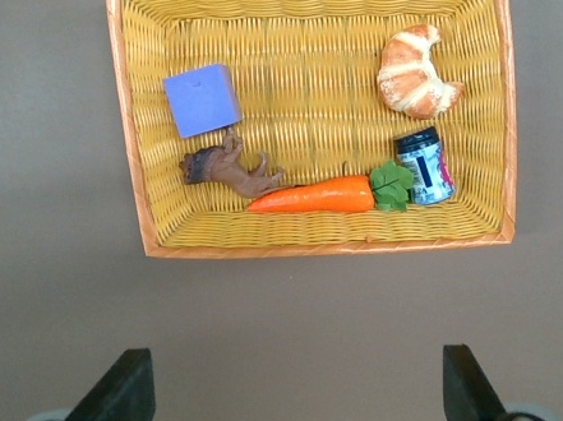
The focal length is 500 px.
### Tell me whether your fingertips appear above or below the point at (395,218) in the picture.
below

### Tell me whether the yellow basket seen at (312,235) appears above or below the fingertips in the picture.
above

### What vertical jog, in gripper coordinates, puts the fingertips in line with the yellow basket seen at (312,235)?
down by 0.049 metres

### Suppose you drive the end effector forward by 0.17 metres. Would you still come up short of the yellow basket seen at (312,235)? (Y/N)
Y

